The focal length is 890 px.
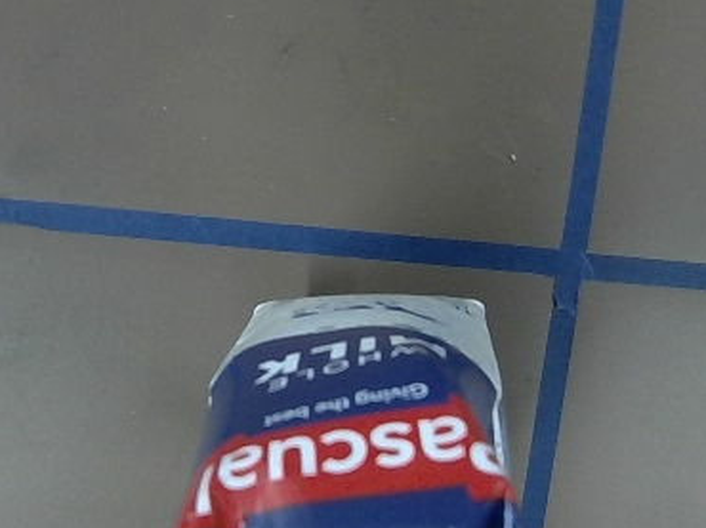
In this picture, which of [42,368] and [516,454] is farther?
[516,454]

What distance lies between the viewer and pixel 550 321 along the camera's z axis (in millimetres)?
341

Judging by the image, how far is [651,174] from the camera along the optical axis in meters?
0.34

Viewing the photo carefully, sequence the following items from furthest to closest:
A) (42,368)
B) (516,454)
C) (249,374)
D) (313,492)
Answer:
1. (516,454)
2. (42,368)
3. (249,374)
4. (313,492)

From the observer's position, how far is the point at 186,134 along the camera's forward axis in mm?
316

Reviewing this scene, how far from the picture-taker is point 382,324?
18.2cm

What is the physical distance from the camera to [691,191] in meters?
0.34

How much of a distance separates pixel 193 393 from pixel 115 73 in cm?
11.9

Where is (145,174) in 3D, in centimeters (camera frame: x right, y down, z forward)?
(-7.4, -3.2, 31.6)

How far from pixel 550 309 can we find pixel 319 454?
20.8 centimetres

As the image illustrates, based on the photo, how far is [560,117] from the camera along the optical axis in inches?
13.08

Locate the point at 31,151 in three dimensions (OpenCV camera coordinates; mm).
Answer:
(-114, -40, 310)

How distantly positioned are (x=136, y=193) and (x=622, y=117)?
17.8 centimetres

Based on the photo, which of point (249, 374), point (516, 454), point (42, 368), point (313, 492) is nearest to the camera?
point (313, 492)

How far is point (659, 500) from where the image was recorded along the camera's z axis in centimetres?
35.5

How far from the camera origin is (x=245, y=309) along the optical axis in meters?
0.33

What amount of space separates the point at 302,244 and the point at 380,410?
176 mm

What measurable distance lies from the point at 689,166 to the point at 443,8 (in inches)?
4.25

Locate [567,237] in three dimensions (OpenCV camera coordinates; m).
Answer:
(0.079, -0.010, 0.338)

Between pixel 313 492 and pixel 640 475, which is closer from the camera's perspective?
pixel 313 492

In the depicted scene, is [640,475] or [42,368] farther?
[640,475]

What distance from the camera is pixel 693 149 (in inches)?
13.38

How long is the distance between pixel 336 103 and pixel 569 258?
10.4cm
